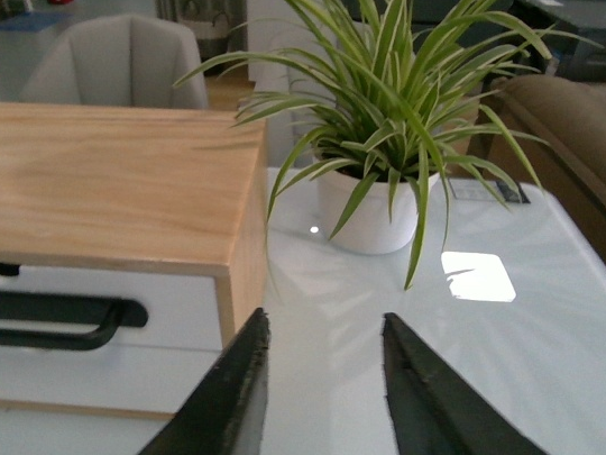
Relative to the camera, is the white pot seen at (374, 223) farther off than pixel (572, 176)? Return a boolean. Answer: false
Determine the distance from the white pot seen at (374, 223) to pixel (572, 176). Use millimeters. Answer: 875 mm
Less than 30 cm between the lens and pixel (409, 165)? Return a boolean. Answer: false
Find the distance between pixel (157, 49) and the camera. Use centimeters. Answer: 109.5 cm
